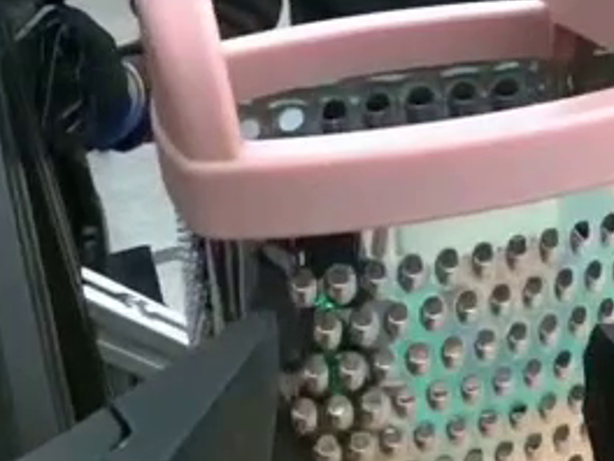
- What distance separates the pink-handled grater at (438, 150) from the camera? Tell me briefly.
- Around 126 millimetres.
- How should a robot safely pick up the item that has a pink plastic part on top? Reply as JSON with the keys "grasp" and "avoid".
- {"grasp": "hold it firmly by the pink plastic handle", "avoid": "rubbing against the sharp raised holes on the metal face"}
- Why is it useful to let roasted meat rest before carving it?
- Resting helps the meat hold on to its juices, so less liquid runs out when it is cut.
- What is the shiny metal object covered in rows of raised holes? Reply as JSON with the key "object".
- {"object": "grater"}
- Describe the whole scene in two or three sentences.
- A metal box grater with a pink plastic rim and handle fills most of the view, its shiny face reflecting green and peach tones. Dark gripper fingers reach in from the lower left and the right edge. The background on the left is cluttered, with dark items, a pale surface and a light-coloured metal bar.
